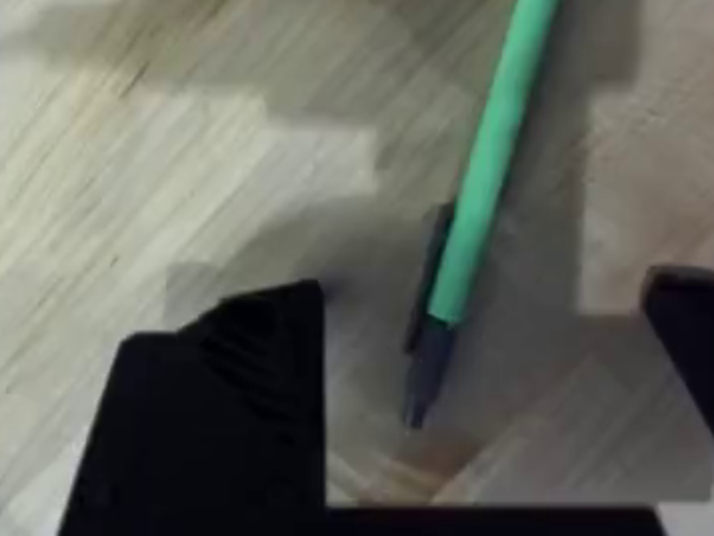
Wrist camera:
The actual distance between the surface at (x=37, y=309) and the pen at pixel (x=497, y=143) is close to 138 mm.
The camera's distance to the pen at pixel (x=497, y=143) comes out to 197 mm.
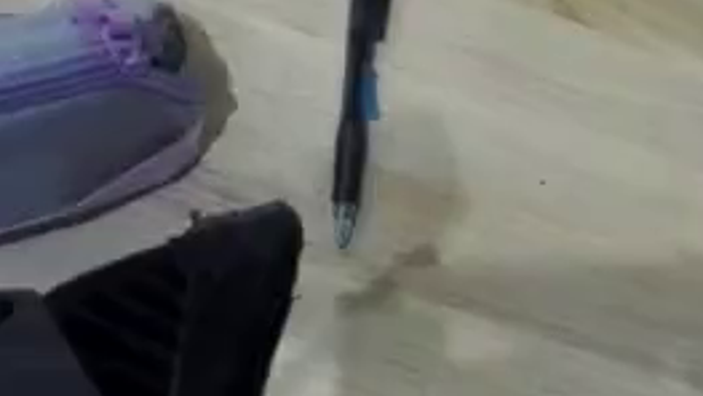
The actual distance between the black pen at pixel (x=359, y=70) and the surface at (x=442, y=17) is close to 44 mm.
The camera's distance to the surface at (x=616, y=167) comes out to 419 mm.
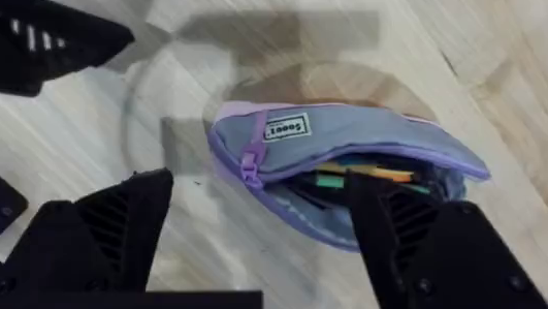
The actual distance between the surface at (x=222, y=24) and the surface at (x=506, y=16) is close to 249 mm.
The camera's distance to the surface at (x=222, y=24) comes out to 319 mm.
